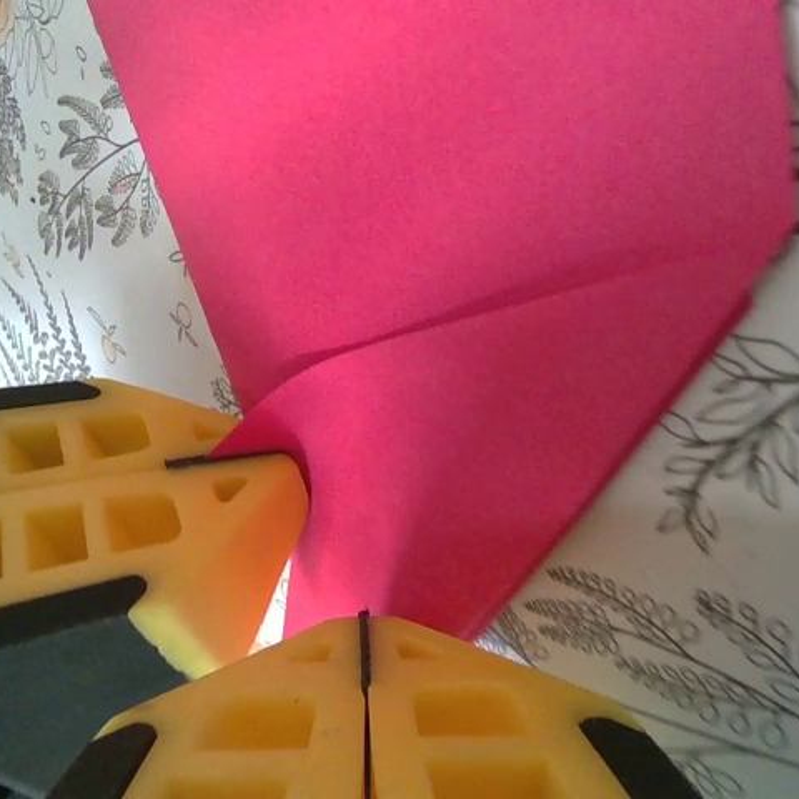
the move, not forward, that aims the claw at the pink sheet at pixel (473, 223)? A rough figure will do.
right: 1 cm; up: 6 cm

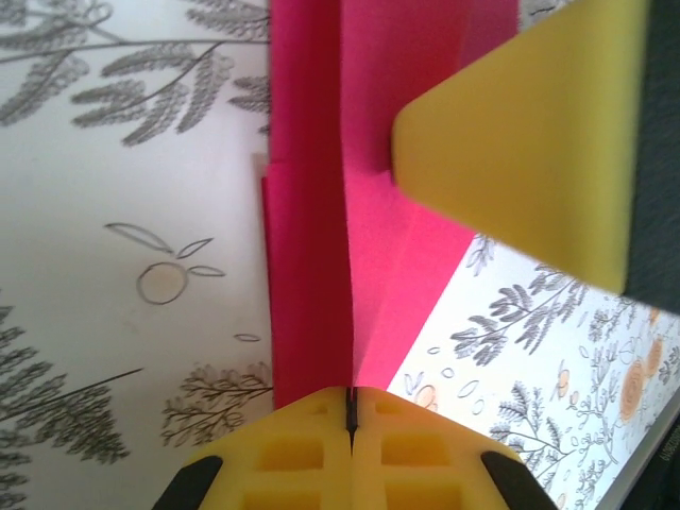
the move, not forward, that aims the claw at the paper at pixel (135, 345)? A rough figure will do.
left: 4 cm; up: 2 cm

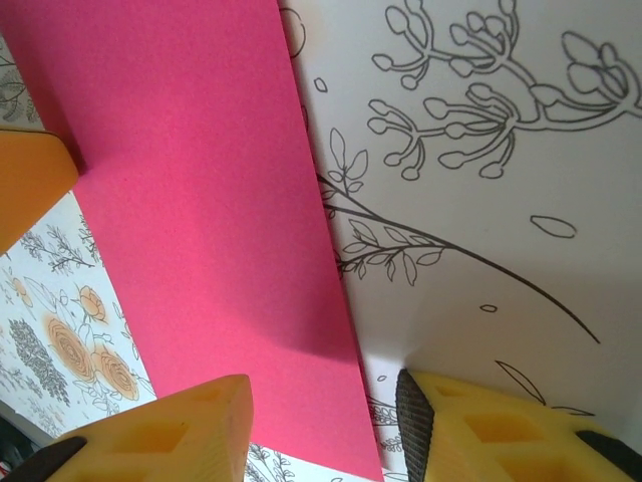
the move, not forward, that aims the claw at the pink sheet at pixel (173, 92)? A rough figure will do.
left: 4 cm; up: 6 cm

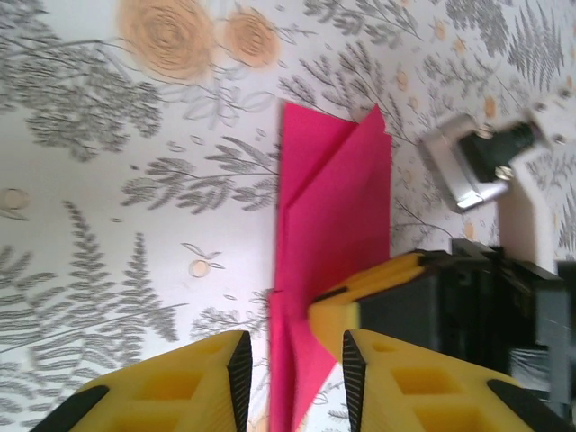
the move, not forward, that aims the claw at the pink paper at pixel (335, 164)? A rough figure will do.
right: 2 cm; up: 1 cm

